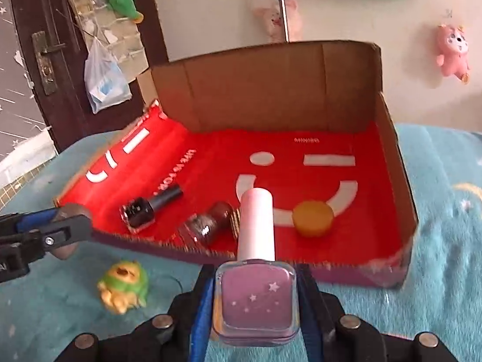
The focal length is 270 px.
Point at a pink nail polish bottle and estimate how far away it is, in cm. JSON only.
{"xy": [254, 307], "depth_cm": 10.0}
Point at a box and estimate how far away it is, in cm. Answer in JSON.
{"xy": [296, 117], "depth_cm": 37.9}
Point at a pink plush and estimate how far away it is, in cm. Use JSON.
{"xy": [451, 58], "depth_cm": 73.7}
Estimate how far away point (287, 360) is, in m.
0.157
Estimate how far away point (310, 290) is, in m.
0.097
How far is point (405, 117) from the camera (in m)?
1.065
